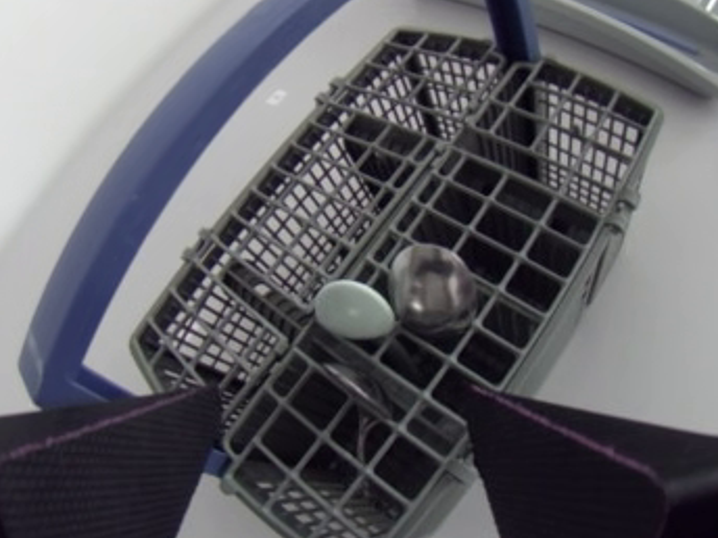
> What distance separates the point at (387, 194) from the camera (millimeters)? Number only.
186
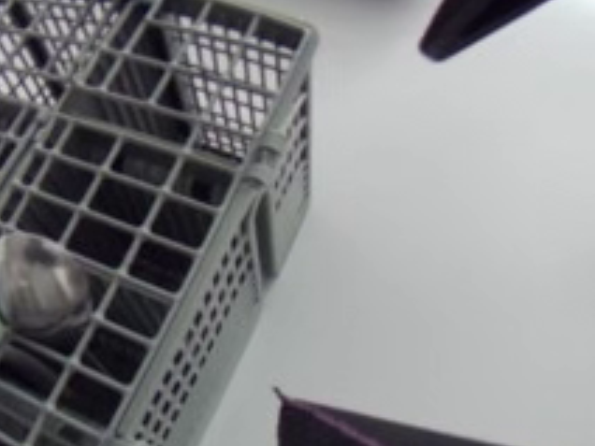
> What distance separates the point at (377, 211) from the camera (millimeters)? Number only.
319
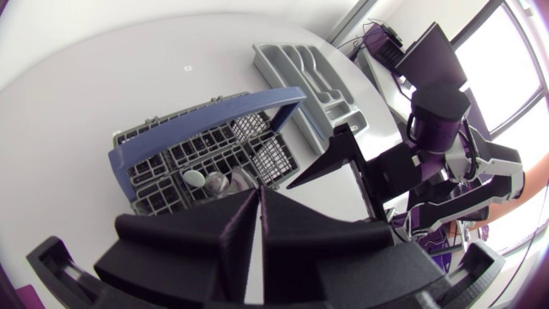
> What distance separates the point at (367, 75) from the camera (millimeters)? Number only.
1138
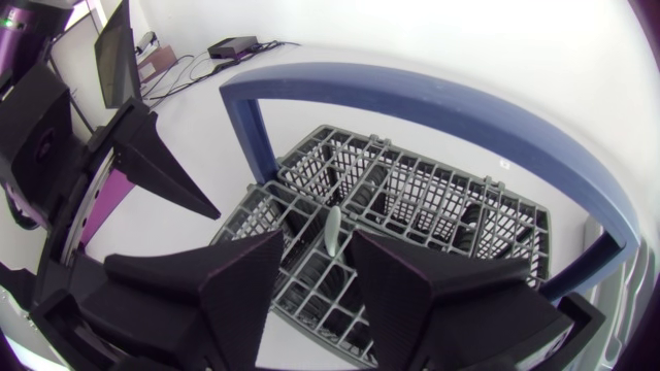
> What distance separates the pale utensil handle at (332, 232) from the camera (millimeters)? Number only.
128
